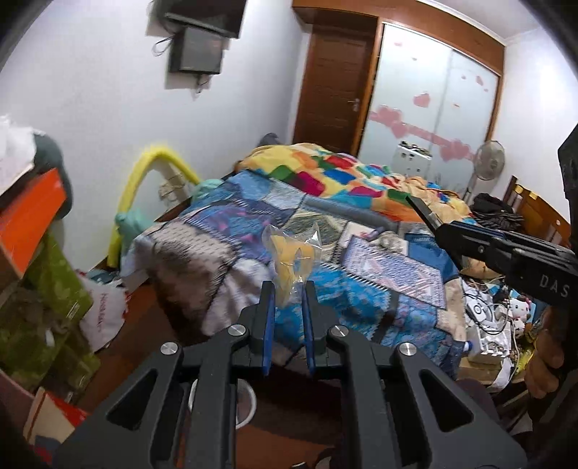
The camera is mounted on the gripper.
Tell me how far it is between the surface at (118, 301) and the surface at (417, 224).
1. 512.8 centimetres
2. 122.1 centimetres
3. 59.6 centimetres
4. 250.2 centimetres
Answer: 2.
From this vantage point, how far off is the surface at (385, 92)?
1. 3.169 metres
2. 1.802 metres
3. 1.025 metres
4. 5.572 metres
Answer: 2.
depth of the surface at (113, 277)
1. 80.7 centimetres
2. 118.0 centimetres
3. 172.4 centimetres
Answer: 1.
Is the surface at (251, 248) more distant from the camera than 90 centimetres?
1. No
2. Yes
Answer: 1.
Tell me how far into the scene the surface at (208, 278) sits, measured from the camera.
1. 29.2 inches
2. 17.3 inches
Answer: 2.
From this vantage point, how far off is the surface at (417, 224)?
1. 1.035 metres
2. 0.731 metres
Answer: 2.
